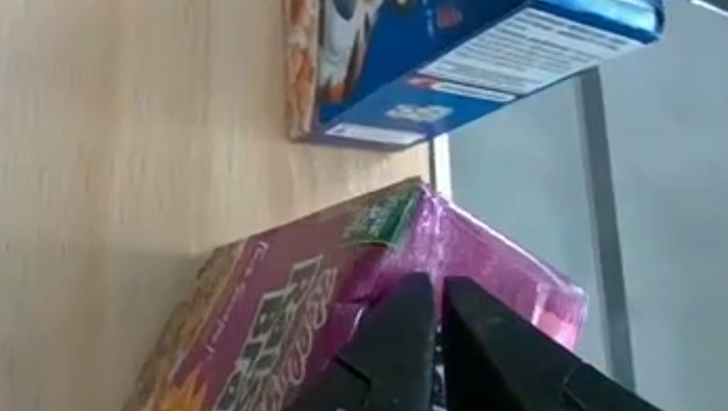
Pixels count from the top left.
the surface at (691, 363) z-depth = 163.3 centimeters
the surface at (198, 79) depth = 22.4 centimeters
sensor-to-surface at (579, 57) distance = 16.4 centimeters
camera-to-surface at (546, 369) distance = 7.3 centimeters
real distance the surface at (167, 302) to the surface at (198, 125) = 5.6 centimeters
lens-to-surface at (697, 213) distance = 175.3 centimeters
depth reading for the surface at (198, 125) = 22.1 centimeters
estimated depth of the surface at (167, 302) = 20.6 centimeters
